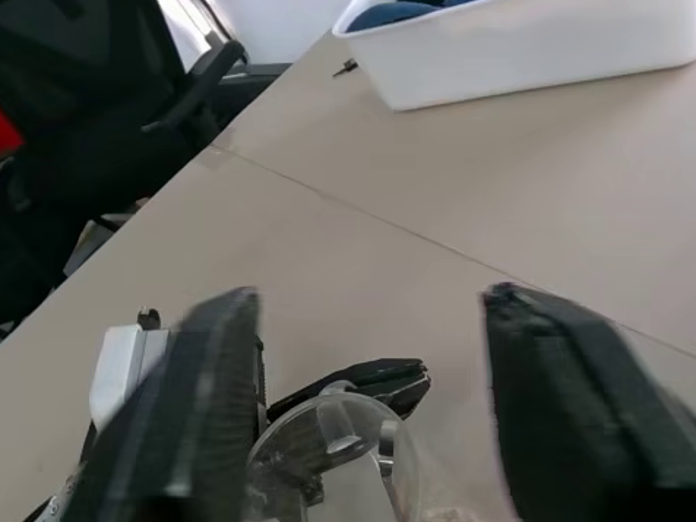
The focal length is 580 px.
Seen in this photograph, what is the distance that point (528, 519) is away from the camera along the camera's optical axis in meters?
0.080

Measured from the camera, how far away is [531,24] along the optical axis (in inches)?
14.78

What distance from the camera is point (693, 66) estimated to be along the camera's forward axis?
1.175 ft

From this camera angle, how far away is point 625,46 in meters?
0.365

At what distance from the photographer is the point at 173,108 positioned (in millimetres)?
969

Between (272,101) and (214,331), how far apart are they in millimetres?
646

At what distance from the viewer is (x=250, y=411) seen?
80 millimetres

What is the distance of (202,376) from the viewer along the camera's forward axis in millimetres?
69

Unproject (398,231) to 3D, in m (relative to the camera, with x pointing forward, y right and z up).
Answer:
(0.401, 0.034, 0.020)

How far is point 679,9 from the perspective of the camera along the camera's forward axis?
339mm

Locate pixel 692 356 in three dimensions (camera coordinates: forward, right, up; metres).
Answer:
(0.249, 0.144, -0.040)

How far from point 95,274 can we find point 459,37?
1.453 ft

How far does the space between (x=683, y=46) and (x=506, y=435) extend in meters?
0.356

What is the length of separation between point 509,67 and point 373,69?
0.359ft

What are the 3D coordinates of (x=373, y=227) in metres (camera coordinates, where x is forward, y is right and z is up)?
(0.418, 0.018, 0.024)

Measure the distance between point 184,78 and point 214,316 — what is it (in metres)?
1.073

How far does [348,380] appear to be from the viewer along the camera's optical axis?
235 mm
